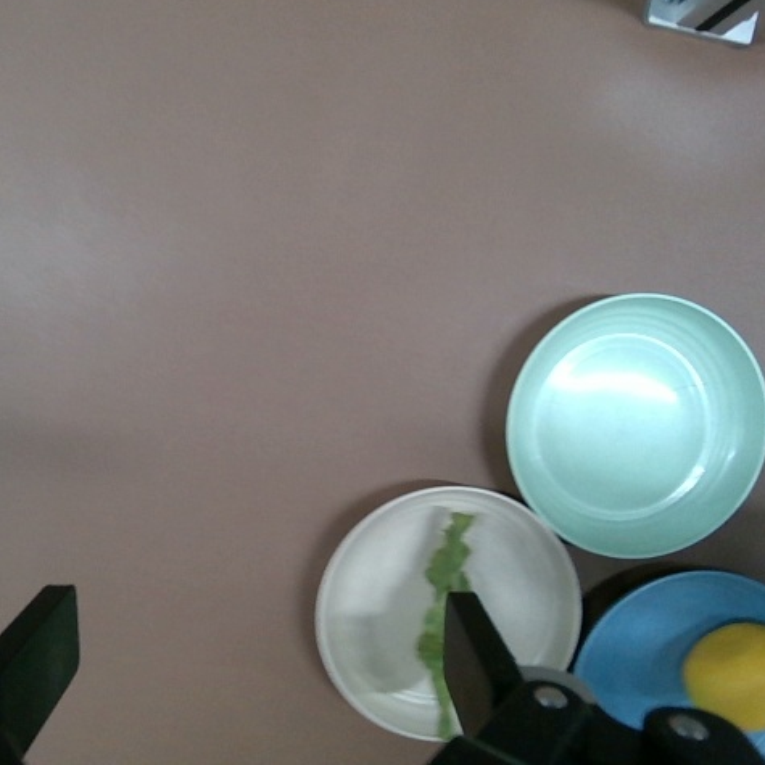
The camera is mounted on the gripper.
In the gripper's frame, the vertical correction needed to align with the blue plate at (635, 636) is 15.9 centimeters down.
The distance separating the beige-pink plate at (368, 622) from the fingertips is 33.9 centimeters.
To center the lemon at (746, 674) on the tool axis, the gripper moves 32.5 centimeters to the right and 16.6 centimeters down.
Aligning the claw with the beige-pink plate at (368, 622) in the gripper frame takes 6.1 centimeters to the right and 14.6 centimeters down.
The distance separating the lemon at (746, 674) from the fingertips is 44.8 centimeters.
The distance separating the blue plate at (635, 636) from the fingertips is 43.3 centimeters.
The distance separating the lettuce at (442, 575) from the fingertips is 34.4 centimeters.
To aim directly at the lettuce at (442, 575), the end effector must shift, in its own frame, down.
